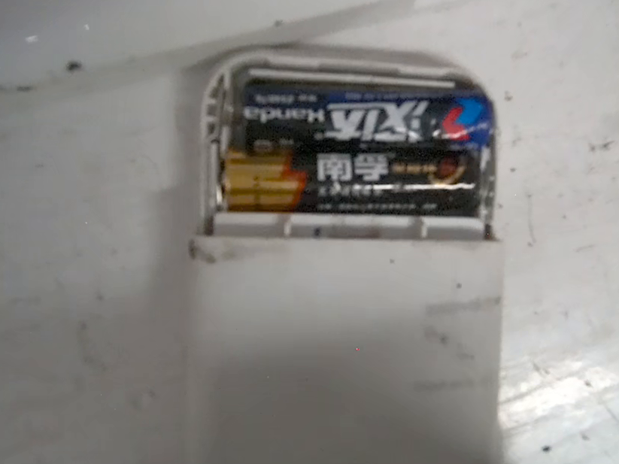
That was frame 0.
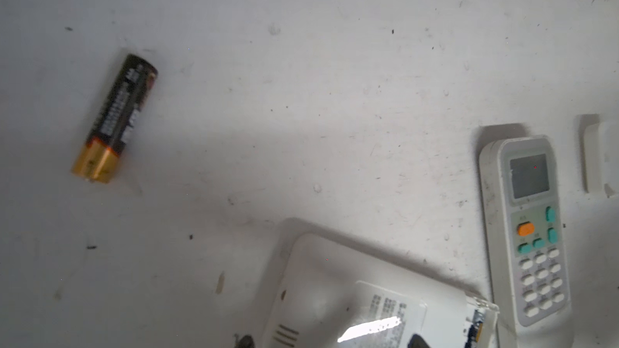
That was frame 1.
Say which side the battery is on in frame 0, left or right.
Right

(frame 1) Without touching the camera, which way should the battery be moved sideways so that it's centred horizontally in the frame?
Right

